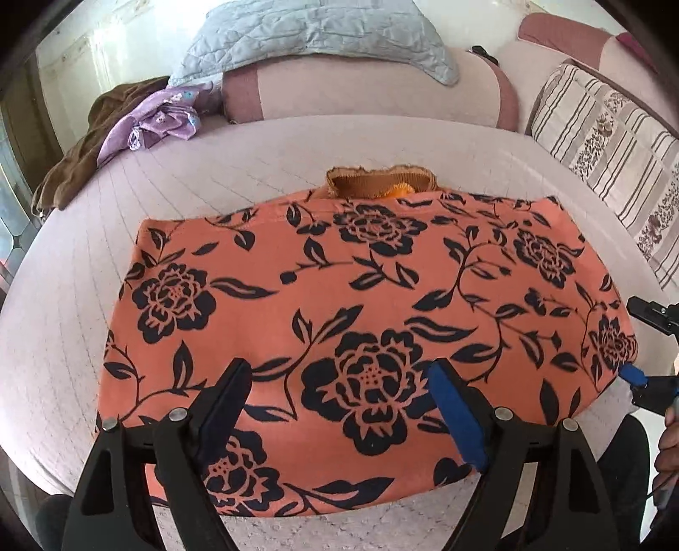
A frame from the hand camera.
Does the spot at pixel [402, 388] lie farther from the camera than the spot at pixel [321, 205]?
no
Need depth of the spot at pixel [394, 121] from the camera.
It's about 42.4 cm away.
Is it the spot at pixel [241, 237] or the spot at pixel [464, 84] that's farther from the camera?
I'd go with the spot at pixel [464, 84].
